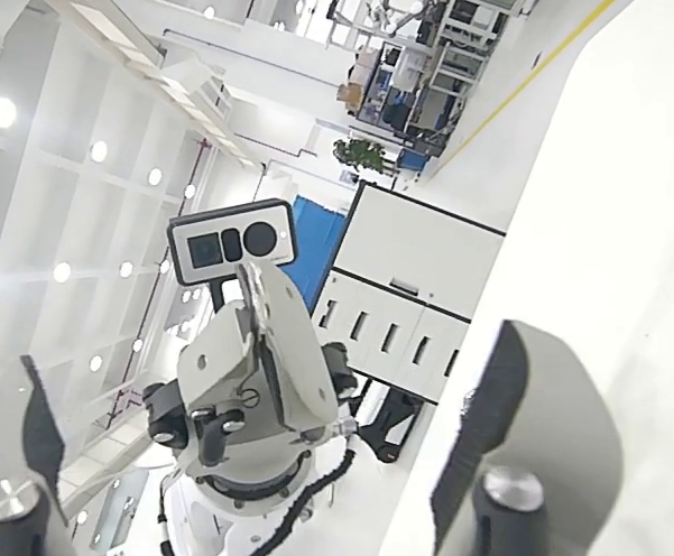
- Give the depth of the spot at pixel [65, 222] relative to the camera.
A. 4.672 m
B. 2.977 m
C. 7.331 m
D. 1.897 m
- A.
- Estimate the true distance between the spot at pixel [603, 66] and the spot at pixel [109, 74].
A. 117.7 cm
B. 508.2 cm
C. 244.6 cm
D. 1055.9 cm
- B.
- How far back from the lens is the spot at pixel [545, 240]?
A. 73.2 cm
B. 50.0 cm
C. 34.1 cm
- B.
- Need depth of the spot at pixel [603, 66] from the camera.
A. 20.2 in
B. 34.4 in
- A.
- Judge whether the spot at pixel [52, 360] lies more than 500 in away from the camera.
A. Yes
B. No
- B.
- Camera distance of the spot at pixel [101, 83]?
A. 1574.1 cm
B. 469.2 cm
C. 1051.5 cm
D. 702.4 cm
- B.
